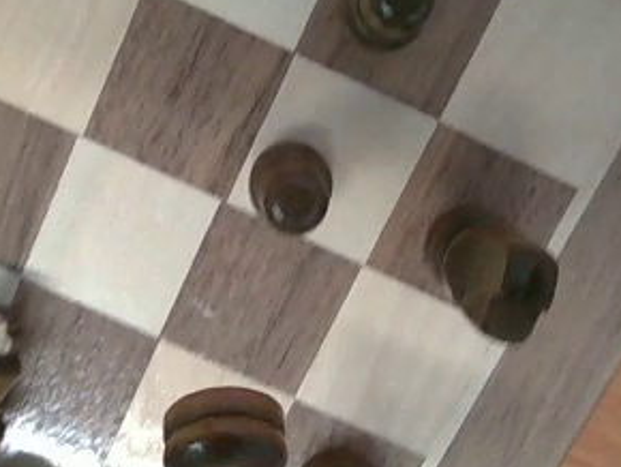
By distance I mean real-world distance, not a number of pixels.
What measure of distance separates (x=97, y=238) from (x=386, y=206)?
56mm

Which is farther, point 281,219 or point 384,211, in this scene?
point 384,211

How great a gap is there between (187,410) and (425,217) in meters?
0.077

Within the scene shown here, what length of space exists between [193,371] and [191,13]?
0.069 meters

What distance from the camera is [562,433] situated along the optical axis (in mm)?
173

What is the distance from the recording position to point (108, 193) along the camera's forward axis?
0.159 metres

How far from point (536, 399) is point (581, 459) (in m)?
0.040

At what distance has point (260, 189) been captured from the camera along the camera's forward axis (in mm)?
144

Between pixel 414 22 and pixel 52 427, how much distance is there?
0.106 metres

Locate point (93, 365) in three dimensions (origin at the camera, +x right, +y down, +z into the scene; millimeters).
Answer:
(-44, 27, 165)

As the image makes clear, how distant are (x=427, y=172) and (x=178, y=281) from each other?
0.052 metres

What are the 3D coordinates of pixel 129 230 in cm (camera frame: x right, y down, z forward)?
(-3.5, -0.1, 16.1)

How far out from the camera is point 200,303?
164mm

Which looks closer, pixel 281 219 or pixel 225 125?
pixel 281 219

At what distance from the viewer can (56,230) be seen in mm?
160

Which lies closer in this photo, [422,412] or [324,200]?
[324,200]

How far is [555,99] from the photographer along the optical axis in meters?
0.161

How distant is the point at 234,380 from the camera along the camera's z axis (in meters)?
0.167

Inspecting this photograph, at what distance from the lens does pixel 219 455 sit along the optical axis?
0.308ft

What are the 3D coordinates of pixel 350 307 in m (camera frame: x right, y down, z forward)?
(0.007, 0.015, 0.166)

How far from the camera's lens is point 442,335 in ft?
0.551
